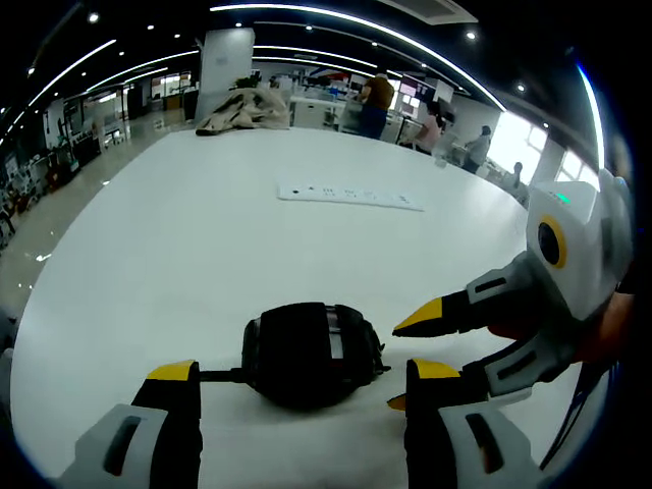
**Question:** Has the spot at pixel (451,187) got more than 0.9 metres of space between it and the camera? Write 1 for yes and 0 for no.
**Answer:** 0

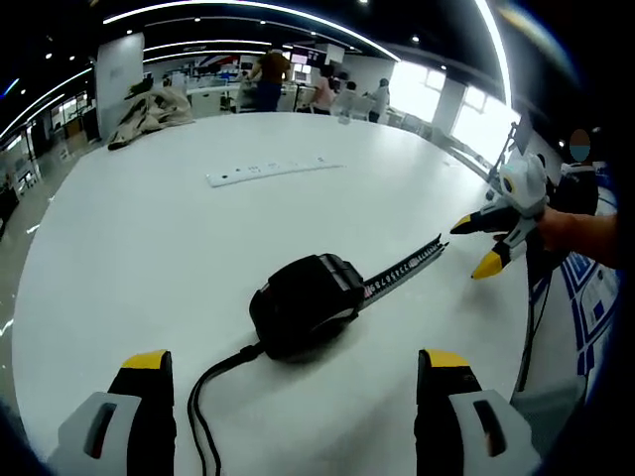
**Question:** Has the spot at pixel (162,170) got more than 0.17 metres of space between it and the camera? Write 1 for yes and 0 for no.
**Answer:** 1

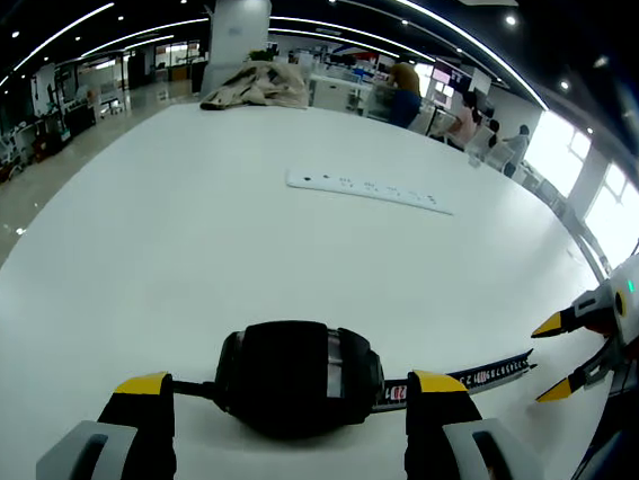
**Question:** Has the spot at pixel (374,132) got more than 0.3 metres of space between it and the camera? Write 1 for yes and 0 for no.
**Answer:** 1

